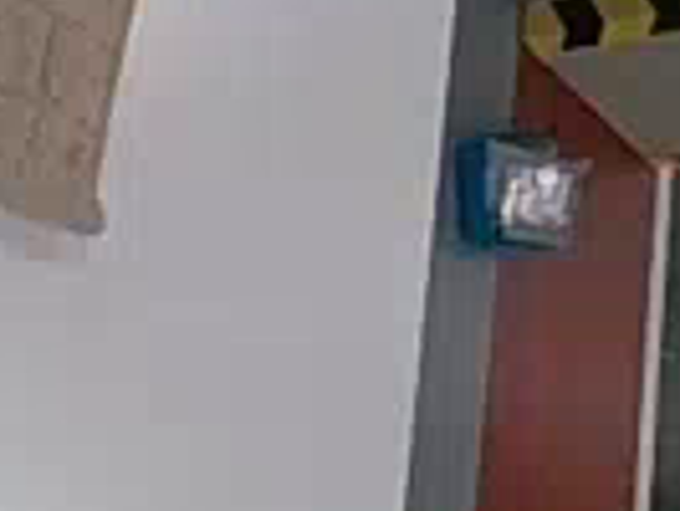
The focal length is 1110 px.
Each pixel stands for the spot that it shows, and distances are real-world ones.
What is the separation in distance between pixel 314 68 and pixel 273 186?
0.059 meters

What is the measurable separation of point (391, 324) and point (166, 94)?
0.167 m

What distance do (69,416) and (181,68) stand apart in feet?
0.444

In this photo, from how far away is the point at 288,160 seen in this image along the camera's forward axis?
1.497 feet

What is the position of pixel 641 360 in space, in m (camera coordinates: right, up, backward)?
(0.770, -0.278, -3.028)

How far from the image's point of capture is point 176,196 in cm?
39.9

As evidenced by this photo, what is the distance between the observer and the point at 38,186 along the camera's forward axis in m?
0.340

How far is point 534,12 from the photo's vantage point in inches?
99.55

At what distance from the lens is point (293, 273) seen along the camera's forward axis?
0.454m

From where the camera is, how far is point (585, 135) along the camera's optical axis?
281.2cm

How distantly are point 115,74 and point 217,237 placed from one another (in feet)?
0.252

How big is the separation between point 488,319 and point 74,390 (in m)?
2.019

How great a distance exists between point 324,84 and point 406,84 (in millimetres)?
64

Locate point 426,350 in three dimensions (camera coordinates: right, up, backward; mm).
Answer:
(153, -180, -2130)

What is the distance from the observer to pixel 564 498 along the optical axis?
2602 millimetres

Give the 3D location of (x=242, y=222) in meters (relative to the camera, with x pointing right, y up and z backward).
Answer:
(-0.039, 0.013, -0.429)

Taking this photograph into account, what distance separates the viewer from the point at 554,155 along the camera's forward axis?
2.296 metres

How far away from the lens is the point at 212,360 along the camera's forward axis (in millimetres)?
410
